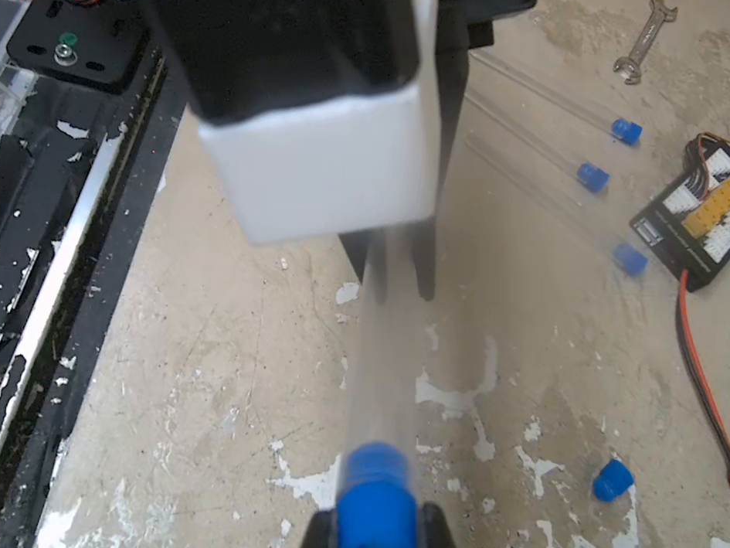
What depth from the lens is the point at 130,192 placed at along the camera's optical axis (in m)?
0.317

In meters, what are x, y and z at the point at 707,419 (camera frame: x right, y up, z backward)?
(0.232, -0.091, -0.355)

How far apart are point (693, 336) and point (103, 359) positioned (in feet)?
1.277

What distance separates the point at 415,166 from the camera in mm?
71

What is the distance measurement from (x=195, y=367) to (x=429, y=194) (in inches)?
9.49

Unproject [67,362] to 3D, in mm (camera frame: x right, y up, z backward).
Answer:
(-155, -42, -274)

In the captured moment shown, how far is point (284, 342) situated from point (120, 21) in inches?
9.19

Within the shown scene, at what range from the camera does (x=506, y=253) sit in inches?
14.40

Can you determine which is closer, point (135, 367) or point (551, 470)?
point (135, 367)

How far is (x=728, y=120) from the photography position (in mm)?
491

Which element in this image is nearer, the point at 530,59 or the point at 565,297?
the point at 565,297

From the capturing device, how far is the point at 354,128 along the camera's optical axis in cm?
6.6

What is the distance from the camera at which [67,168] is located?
1.011 feet

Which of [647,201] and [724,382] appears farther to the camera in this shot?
[647,201]

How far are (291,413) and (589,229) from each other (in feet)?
0.839

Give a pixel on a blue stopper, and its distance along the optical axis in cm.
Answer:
(376, 543), 8.9 cm

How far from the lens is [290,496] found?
27.3 centimetres

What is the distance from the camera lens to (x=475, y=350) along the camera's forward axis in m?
0.331
